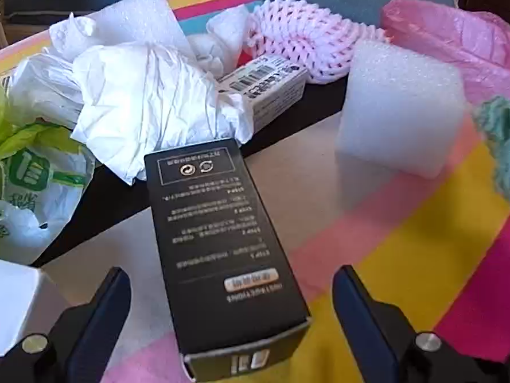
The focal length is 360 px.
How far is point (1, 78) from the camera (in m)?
0.181
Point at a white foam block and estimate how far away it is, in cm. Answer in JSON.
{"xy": [400, 105], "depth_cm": 16.2}
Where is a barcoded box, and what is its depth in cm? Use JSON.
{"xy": [265, 88], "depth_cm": 20.1}
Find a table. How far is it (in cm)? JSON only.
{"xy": [435, 283], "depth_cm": 13.8}
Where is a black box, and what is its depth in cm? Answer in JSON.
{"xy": [222, 248], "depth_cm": 10.9}
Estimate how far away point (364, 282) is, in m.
0.142
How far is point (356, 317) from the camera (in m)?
0.092
